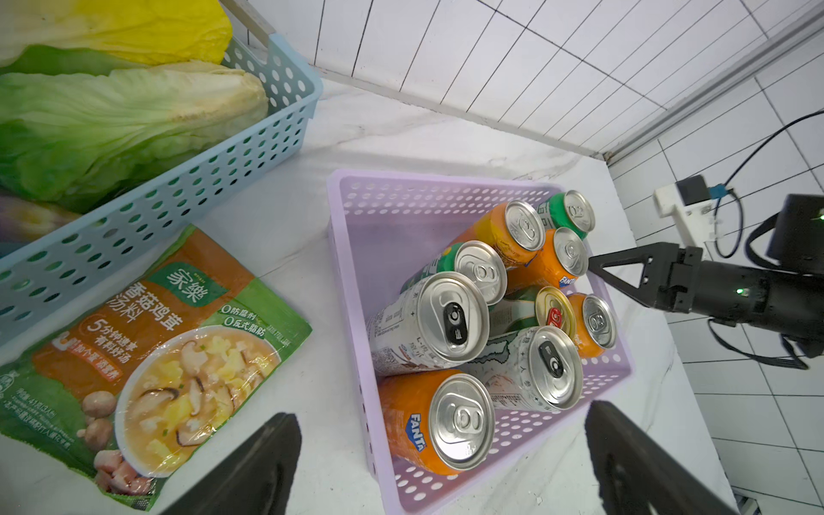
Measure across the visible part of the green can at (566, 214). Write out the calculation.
Actual span ≈ 4.8 cm
Opposite edges: (557, 193), (575, 233)
Apparent span = √((575 - 557)² + (233 - 193)²) = 44 px
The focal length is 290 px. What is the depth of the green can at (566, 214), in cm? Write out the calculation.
Distance from the camera = focal length · actual span / apparent span = 290 · 4.8 / 44 = 31.6 cm
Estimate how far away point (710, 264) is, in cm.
28.3
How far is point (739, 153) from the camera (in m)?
0.542
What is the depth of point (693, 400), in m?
0.558
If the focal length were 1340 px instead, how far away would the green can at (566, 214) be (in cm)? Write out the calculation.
Distance from the camera = focal length · actual span / apparent span = 1340 · 4.8 / 44 = 146.2 cm
